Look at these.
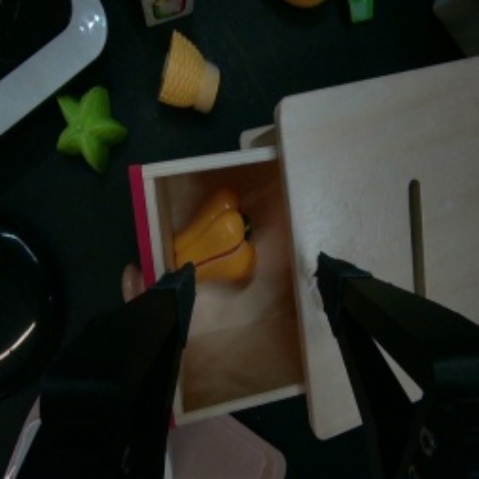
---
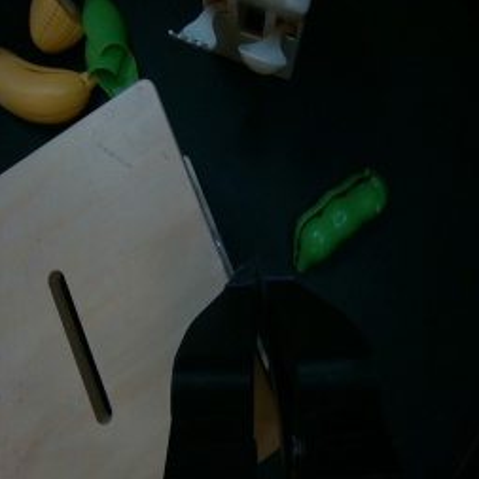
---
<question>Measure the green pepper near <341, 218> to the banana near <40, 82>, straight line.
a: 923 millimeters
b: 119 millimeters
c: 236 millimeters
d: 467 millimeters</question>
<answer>c: 236 millimeters</answer>
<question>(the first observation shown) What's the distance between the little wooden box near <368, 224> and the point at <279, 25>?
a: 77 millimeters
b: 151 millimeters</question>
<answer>b: 151 millimeters</answer>
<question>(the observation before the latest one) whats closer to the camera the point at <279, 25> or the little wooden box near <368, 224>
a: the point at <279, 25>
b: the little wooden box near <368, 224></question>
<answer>b: the little wooden box near <368, 224></answer>
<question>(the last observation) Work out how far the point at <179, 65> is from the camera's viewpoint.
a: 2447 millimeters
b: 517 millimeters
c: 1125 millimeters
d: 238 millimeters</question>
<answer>d: 238 millimeters</answer>
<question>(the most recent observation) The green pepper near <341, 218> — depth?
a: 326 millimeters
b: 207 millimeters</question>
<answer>b: 207 millimeters</answer>
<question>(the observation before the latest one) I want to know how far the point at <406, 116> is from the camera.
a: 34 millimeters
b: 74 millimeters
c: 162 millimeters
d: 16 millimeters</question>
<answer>c: 162 millimeters</answer>
